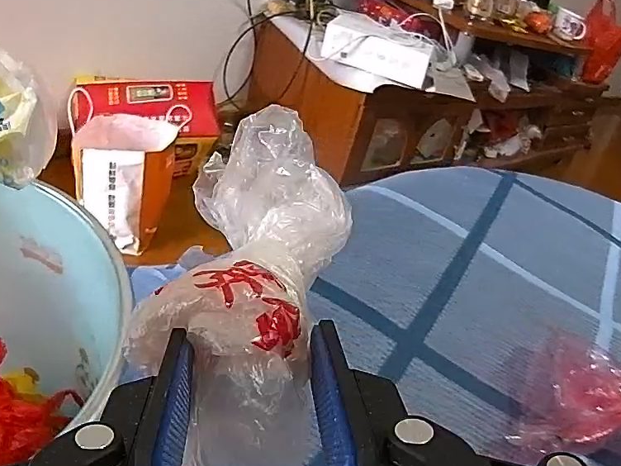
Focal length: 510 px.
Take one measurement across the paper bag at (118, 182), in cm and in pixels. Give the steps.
True size ≈ 20.6 cm
Opposite edges: (75, 176), (169, 190)
Apparent size = √((169 - 75)² + (190 - 176)²) = 95 px
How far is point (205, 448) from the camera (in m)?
0.115
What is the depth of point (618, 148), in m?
2.421
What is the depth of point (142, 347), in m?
0.119
